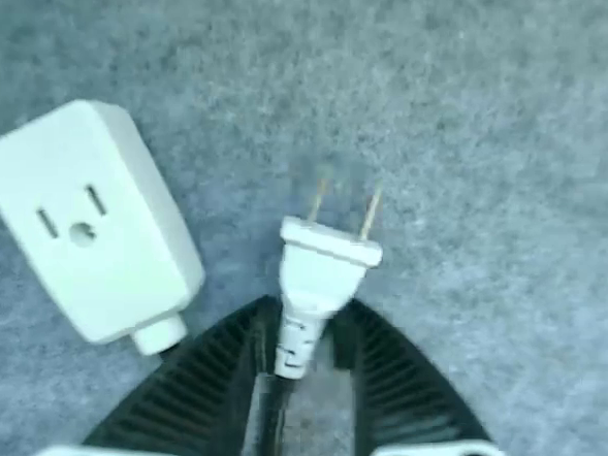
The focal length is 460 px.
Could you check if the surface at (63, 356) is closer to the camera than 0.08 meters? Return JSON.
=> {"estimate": false}
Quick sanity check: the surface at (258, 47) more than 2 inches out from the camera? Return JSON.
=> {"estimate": true}
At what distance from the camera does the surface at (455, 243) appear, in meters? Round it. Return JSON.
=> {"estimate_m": 0.12}
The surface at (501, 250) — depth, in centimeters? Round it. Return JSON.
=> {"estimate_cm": 12}
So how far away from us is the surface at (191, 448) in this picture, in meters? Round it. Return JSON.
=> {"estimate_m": 0.08}
